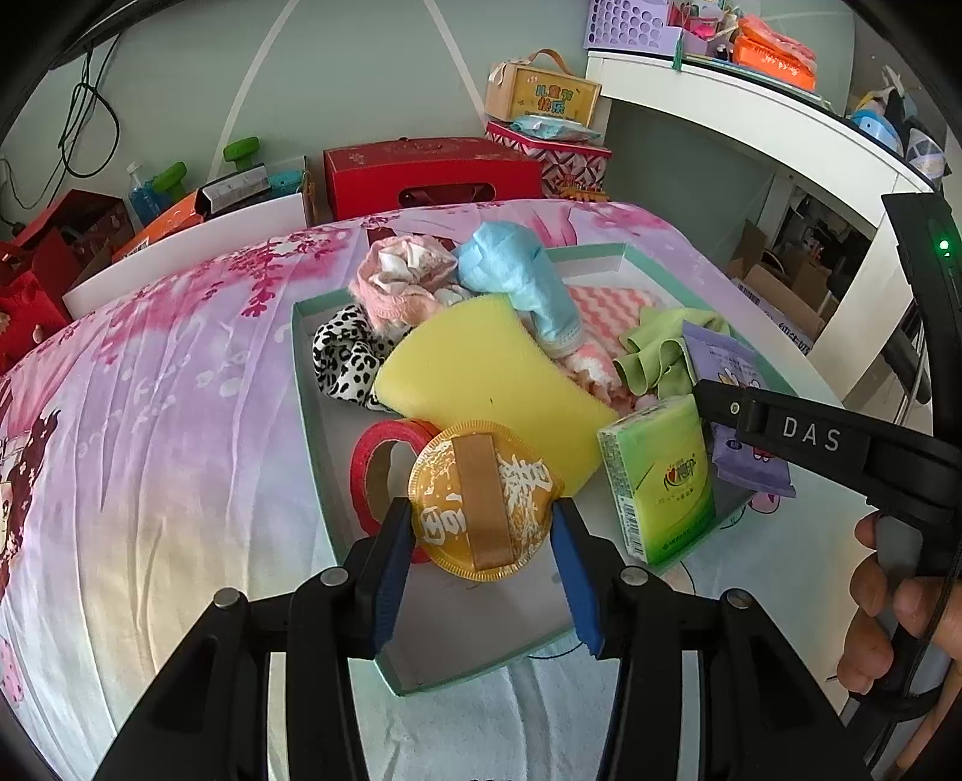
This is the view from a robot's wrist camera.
(1) Which lies at a shorter distance from the camera: the yellow sponge or the round gold foil packet? Answer in a sentence.
Solution: When the yellow sponge and the round gold foil packet are compared by distance to the camera, the closer is the round gold foil packet.
(2) i wonder if the round gold foil packet is wider than 100 mm
Answer yes or no.
Solution: no
(3) ok so the pink floral sheet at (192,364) and the shallow teal cardboard box, which one is further away from the camera in this shot
Answer in a sentence.
Solution: Of the pink floral sheet and the shallow teal cardboard box, the more distant from the viewpoint is the pink floral sheet.
